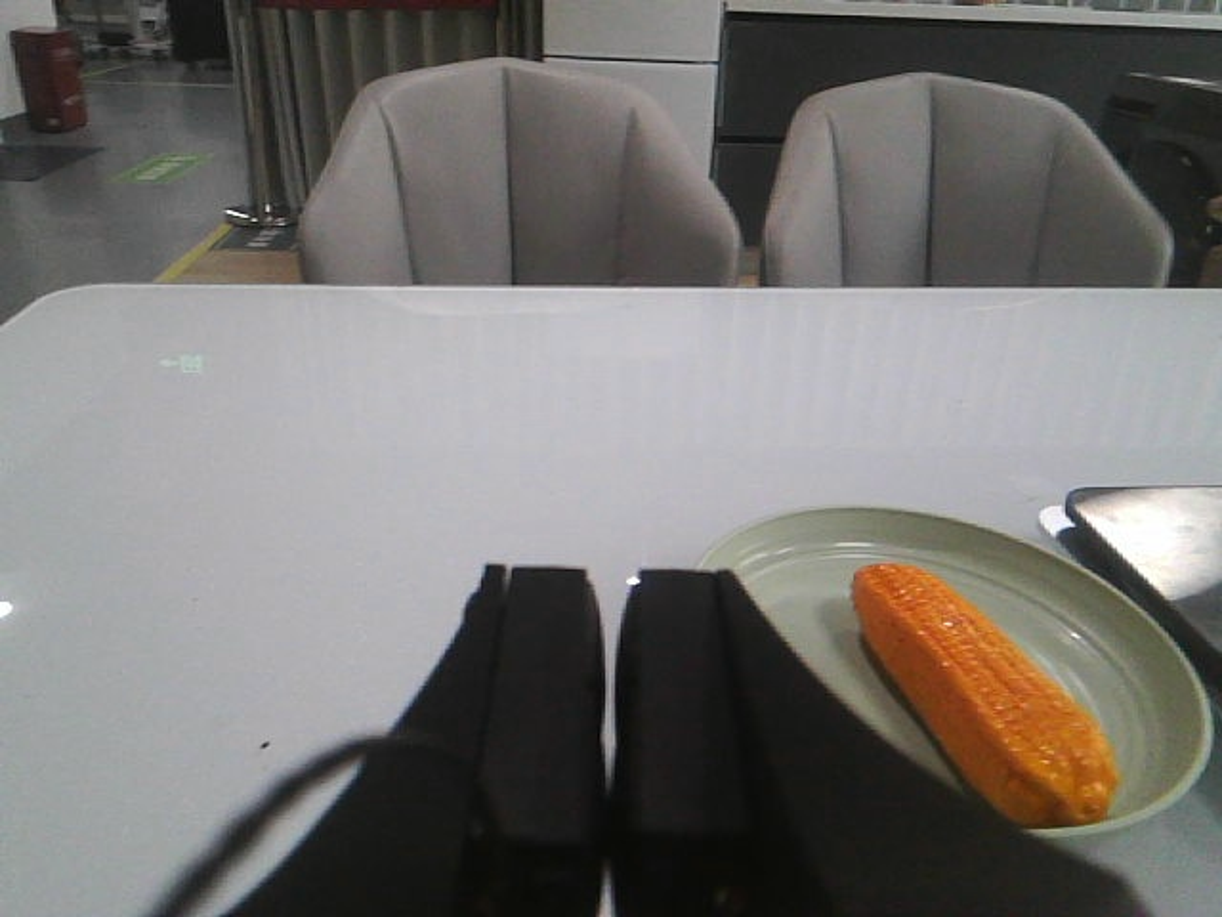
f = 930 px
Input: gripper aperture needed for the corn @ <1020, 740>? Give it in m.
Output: 0.044 meters
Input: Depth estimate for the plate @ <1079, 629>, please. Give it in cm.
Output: 40.9 centimeters
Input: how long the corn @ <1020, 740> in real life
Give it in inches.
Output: 4.9 inches
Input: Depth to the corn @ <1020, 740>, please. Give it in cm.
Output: 31.0 centimeters
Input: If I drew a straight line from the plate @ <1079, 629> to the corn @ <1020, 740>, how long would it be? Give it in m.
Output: 0.121 meters
